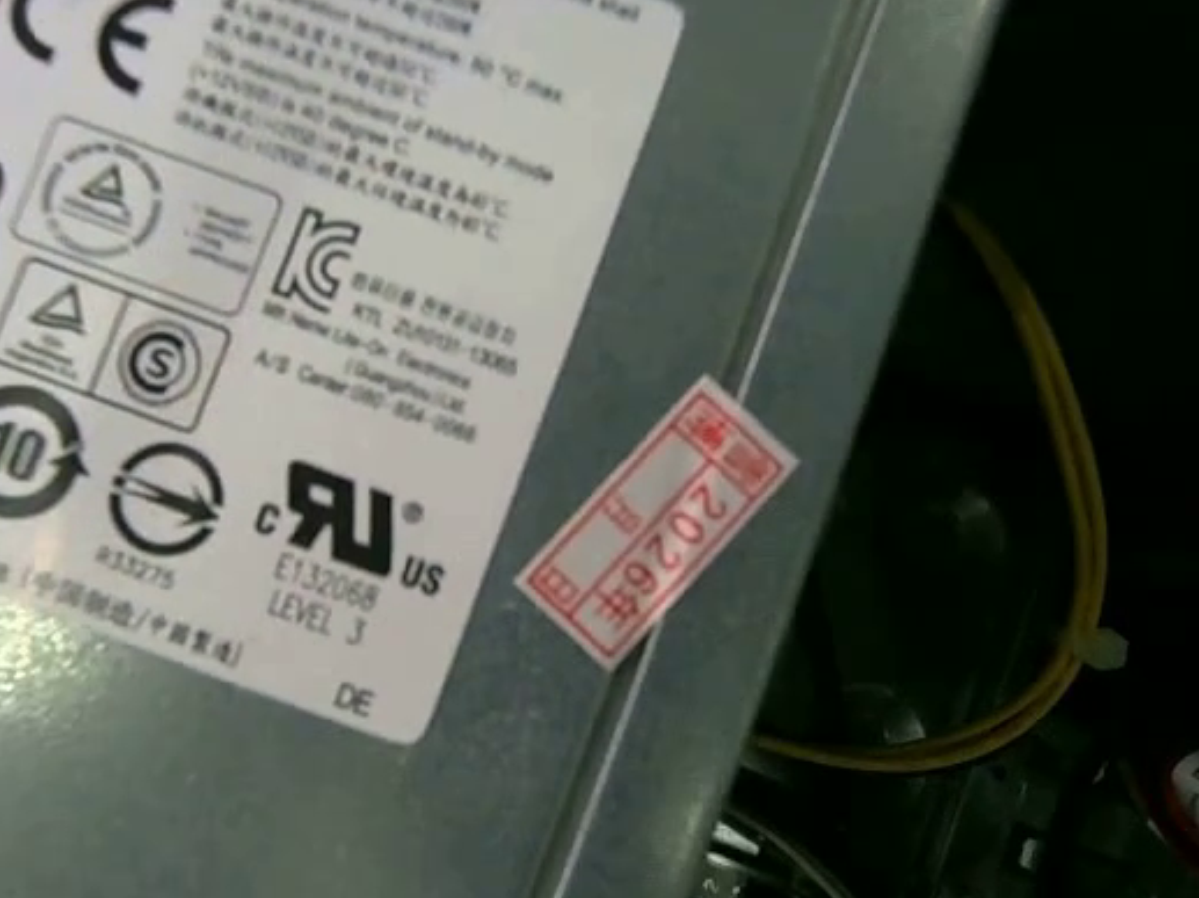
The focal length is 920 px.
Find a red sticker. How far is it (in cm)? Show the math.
Position in the image: (655, 523)
Edges: (562, 626), (752, 419)
Apparent size = sqrt((752 - 562)^2 + (626 - 419)^2) = 281 px
Actual size ≈ 1.5 cm
Distance = focal length * actual size / apparent size = 920 * 1.5 / 281 = 4.9 cm
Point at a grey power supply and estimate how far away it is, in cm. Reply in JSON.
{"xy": [205, 822], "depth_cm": 4.7}
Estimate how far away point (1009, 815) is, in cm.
19.7
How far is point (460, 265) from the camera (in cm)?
4.9
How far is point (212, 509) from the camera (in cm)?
4.8
